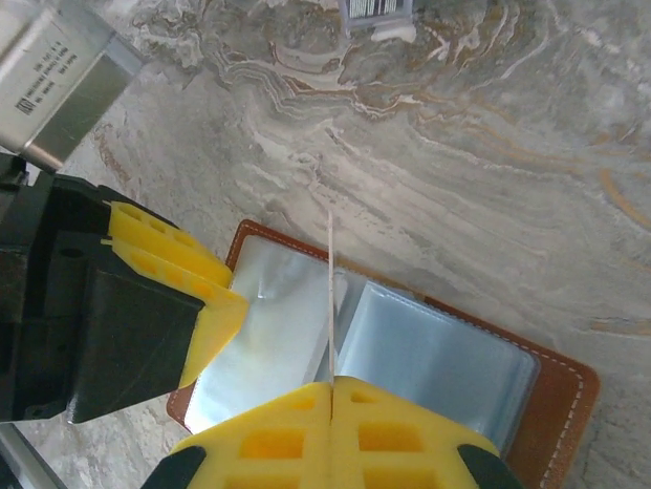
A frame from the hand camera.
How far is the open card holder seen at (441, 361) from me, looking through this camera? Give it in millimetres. Estimated at 138 millimetres.
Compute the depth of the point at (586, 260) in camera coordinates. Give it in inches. Looks like 5.2 inches.
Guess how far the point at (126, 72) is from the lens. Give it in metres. Looks like 0.117 metres.
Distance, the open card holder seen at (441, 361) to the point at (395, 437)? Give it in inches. Best guess: 2.8 inches.
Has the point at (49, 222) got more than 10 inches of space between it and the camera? No
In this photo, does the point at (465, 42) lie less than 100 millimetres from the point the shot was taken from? No
